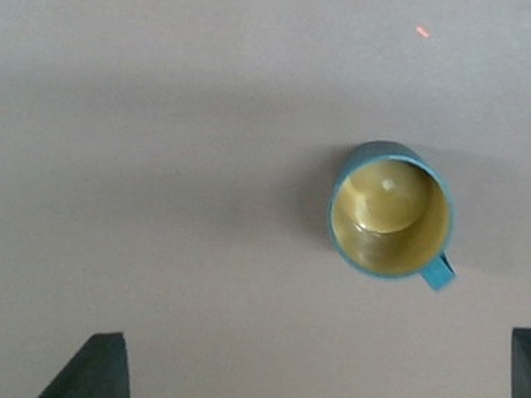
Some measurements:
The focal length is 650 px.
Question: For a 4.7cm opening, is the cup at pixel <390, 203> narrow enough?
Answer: Nope.

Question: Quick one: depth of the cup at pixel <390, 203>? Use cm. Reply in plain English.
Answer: The range from the camera to the cup at pixel <390, 203> is 51.3cm.

